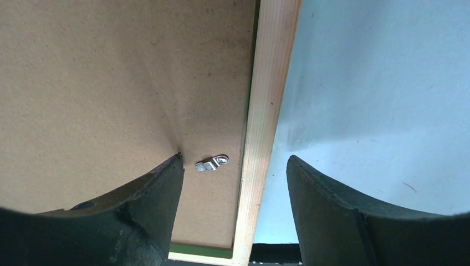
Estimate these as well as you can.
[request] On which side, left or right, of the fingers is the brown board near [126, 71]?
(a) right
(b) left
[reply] (b) left
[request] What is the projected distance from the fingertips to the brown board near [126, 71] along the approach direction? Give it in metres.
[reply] 0.021 m
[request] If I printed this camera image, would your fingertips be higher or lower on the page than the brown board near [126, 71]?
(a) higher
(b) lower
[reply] (b) lower
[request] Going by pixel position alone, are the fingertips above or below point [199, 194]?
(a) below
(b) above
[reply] (b) above
